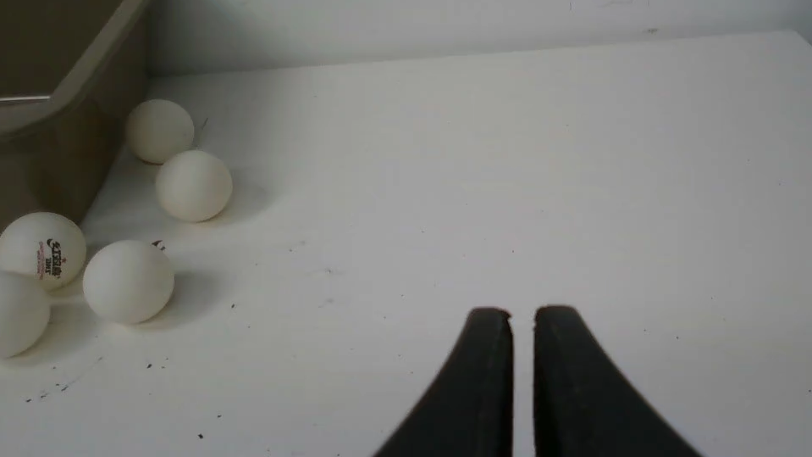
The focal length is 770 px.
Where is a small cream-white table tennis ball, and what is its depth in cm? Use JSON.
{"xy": [42, 242], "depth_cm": 38.2}
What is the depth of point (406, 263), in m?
0.409
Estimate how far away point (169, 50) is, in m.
0.585
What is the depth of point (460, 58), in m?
0.597
